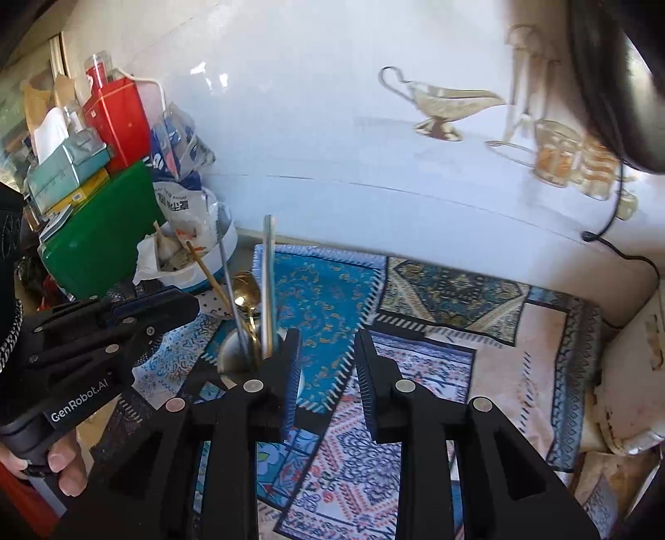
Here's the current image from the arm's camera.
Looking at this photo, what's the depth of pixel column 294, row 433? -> 28.4 centimeters.
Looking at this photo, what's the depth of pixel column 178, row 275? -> 35.9 centimeters.
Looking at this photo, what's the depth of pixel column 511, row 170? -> 21.6 centimeters.
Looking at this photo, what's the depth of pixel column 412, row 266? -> 37.2 centimeters.
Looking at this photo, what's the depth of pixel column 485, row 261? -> 32.3 centimeters.
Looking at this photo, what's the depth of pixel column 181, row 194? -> 31.8 centimeters.
